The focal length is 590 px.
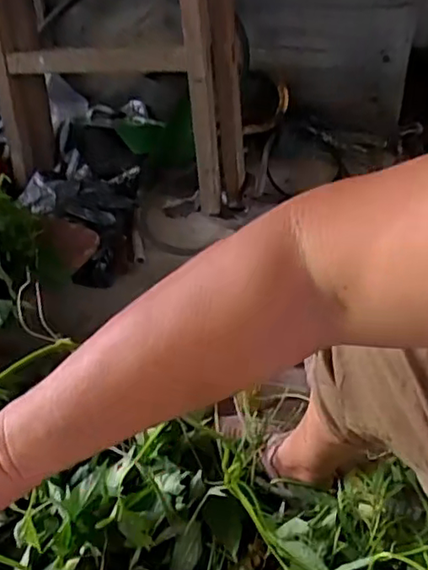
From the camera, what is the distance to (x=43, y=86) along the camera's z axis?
1.524 metres

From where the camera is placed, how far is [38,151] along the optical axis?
1.563 m

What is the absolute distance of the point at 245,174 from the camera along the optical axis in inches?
59.72

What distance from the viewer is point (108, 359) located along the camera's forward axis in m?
0.342

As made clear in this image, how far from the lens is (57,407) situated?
34.2 cm

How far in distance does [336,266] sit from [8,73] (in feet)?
4.511

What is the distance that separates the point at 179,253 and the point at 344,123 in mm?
578

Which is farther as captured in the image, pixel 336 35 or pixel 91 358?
pixel 336 35

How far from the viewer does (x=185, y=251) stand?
4.828 ft

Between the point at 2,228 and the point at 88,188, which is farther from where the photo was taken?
the point at 88,188

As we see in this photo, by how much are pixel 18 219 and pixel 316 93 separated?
2.832 feet

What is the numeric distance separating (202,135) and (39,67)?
0.400 meters

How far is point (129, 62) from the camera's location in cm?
142.1

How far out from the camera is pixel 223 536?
0.761 metres

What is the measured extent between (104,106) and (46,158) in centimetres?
28.8

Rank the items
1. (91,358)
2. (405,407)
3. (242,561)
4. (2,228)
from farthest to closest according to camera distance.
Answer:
(2,228) > (242,561) > (405,407) > (91,358)

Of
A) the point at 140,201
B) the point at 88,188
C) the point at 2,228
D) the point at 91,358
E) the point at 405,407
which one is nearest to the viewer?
the point at 91,358

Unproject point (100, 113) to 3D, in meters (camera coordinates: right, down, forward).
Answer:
(-0.323, -0.459, 1.795)

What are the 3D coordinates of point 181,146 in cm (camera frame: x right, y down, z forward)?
(-9.3, -36.3, 175.2)

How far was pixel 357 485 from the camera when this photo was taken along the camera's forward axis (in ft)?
2.634

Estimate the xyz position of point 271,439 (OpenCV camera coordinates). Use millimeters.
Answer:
(89, 242, 879)

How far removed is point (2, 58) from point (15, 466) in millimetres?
1333

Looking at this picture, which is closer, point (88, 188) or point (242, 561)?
point (242, 561)
